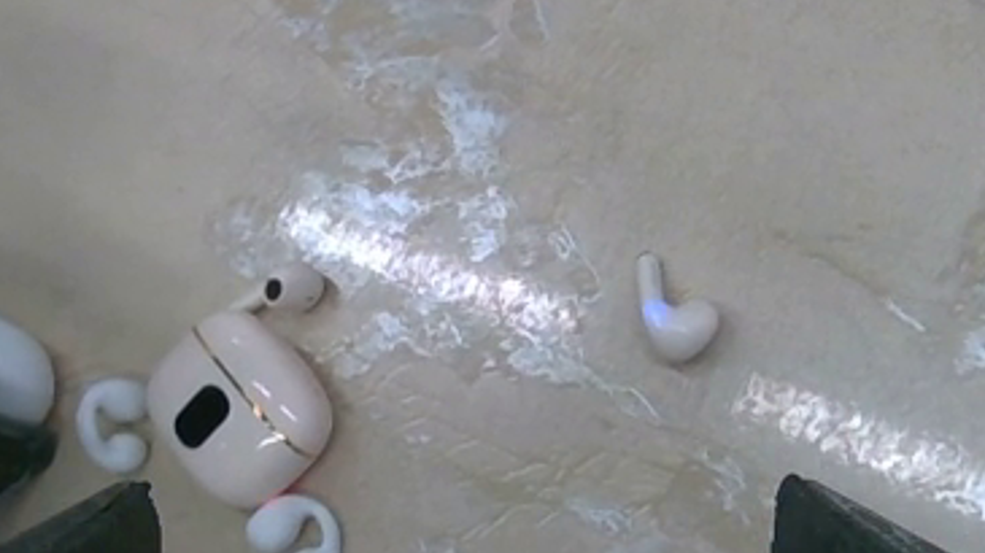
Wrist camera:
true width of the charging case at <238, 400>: 5.2 centimetres
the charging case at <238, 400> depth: 28.9 centimetres
